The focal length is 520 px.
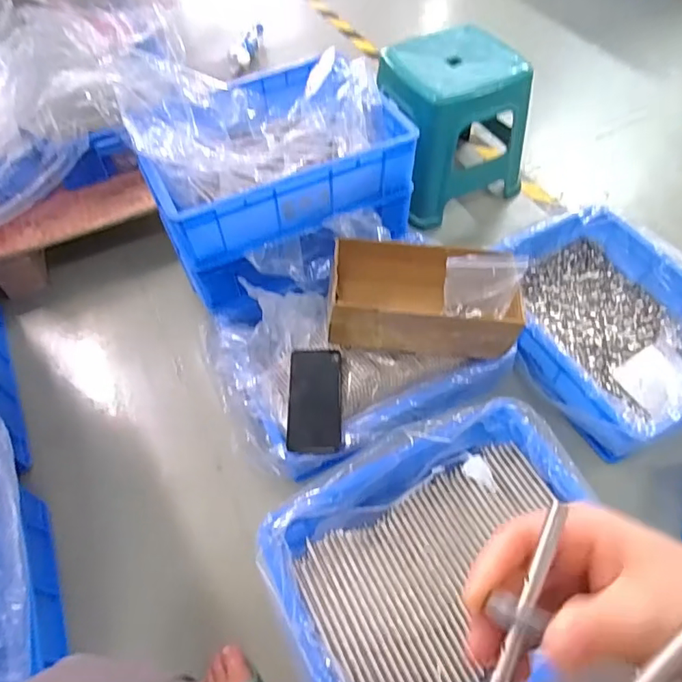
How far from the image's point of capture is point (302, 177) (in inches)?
30.82

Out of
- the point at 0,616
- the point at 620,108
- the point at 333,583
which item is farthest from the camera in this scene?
the point at 620,108

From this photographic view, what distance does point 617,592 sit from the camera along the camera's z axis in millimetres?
209

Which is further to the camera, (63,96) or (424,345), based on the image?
(63,96)

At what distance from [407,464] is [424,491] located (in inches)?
1.95

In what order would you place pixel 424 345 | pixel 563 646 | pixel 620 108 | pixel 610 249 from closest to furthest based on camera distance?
pixel 563 646 → pixel 424 345 → pixel 610 249 → pixel 620 108

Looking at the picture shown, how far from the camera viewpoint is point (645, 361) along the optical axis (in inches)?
34.72

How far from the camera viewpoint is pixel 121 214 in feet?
3.457

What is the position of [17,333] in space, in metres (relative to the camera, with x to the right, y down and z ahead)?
(-0.631, -0.014, 1.009)

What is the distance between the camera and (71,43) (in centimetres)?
97.7

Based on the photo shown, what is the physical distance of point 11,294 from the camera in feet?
3.398

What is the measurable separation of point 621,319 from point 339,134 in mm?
603

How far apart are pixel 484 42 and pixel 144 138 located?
0.694 metres

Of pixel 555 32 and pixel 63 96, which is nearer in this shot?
pixel 63 96

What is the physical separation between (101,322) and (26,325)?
147 millimetres

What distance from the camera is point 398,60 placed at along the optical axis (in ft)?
3.365

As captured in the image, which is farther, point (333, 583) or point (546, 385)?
point (546, 385)

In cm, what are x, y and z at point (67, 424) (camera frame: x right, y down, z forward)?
(-47.3, 14.4, 89.4)

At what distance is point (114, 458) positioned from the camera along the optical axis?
0.871 meters

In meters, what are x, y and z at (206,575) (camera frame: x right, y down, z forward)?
(-0.203, 0.353, 0.780)

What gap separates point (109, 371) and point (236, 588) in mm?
447

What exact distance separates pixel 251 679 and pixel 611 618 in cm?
59.7

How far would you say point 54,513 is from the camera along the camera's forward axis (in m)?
0.833
